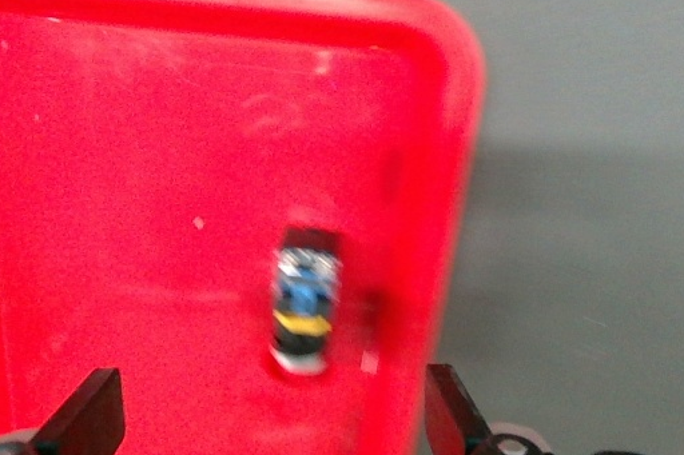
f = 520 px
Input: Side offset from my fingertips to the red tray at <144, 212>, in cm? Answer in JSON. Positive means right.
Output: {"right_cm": -7.6}
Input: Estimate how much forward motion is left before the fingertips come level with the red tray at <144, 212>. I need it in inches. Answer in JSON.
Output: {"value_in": 4.5}
